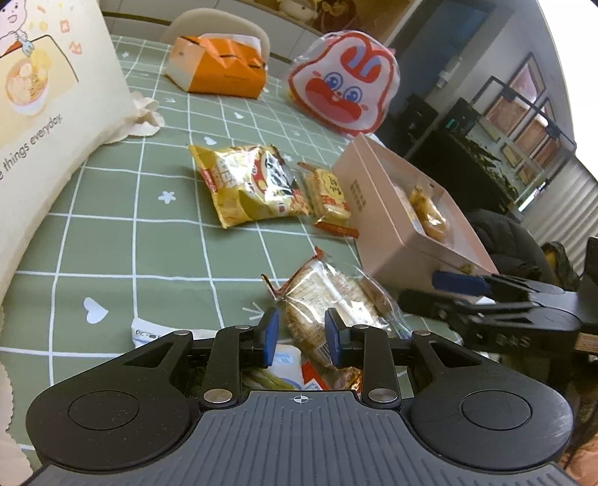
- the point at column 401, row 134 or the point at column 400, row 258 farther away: The point at column 401, row 134.
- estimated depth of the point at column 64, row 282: 11.3 cm.
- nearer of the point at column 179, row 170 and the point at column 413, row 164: The point at column 179, row 170.
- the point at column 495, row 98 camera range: 185.4 cm.
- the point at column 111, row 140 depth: 19.3 cm.
